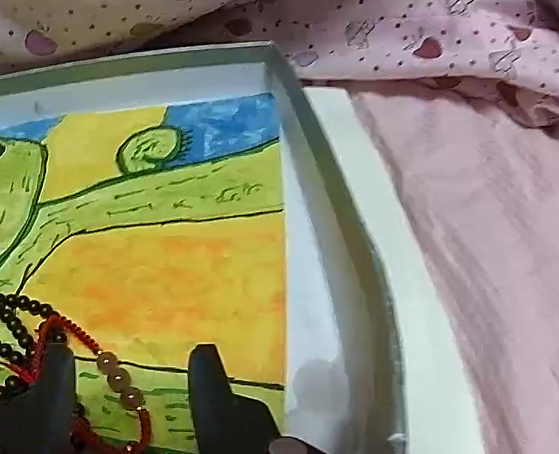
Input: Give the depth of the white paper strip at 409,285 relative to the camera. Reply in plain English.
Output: In camera coordinates, the white paper strip at 409,285 has a depth of 0.199m.
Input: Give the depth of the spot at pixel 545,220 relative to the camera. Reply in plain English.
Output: In camera coordinates, the spot at pixel 545,220 has a depth of 0.217m.
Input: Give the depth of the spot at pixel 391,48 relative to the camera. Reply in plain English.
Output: In camera coordinates, the spot at pixel 391,48 has a depth of 0.298m.
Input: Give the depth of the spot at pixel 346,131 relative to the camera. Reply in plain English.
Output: In camera coordinates, the spot at pixel 346,131 has a depth of 0.280m.
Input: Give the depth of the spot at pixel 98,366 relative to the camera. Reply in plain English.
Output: In camera coordinates, the spot at pixel 98,366 has a depth of 0.161m.
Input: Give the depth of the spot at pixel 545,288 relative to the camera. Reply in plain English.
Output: In camera coordinates, the spot at pixel 545,288 has a depth of 0.187m.
